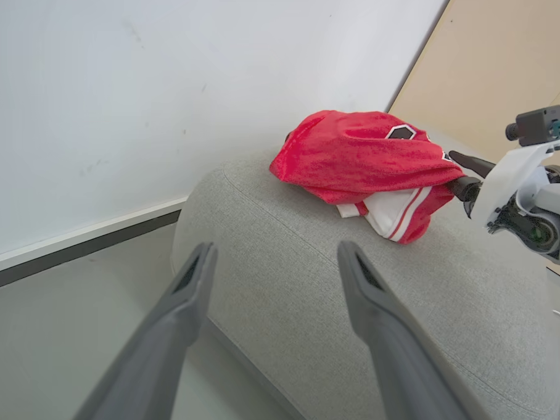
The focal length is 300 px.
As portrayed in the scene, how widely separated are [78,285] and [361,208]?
55.3 centimetres

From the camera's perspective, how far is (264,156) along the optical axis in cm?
49.1

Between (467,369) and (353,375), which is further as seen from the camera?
(353,375)

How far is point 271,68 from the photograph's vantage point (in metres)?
0.75

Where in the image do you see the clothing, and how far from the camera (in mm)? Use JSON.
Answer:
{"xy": [362, 158], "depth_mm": 353}

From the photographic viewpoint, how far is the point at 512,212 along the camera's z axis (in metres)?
0.31

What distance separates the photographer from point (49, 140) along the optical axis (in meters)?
0.44

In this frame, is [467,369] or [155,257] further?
[155,257]

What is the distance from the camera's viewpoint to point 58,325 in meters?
0.49

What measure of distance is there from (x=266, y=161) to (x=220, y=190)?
0.09 metres

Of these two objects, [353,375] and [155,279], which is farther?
[155,279]

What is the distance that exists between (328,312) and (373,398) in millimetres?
110

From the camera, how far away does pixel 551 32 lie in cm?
111.0

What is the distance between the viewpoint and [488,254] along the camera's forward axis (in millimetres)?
437

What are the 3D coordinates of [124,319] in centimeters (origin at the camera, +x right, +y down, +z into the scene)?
(-29.5, 20.9, 54.6)

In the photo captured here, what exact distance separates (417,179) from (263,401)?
17.92 inches

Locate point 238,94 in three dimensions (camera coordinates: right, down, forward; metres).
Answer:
(-0.099, -0.272, 0.714)

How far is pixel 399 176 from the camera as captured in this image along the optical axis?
1.171 ft
